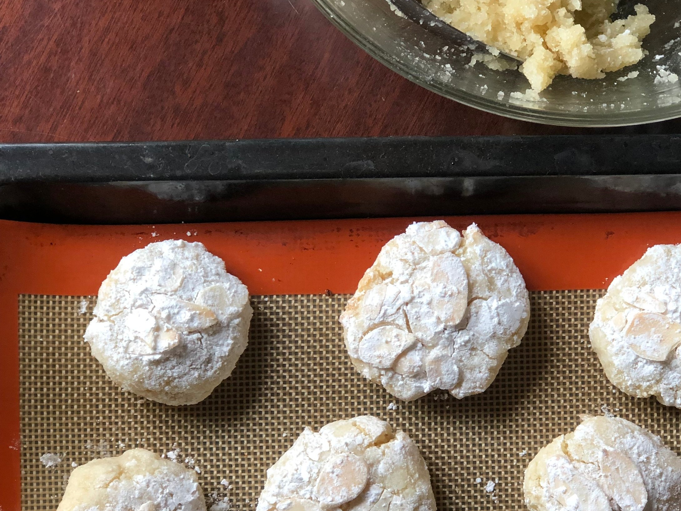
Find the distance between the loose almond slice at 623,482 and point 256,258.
13.9 centimeters

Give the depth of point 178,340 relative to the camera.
40.6 centimeters

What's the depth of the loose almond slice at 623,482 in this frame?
40.7 centimeters

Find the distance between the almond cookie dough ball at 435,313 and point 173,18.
13.2 centimeters

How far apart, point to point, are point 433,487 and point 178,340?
9.5 centimeters

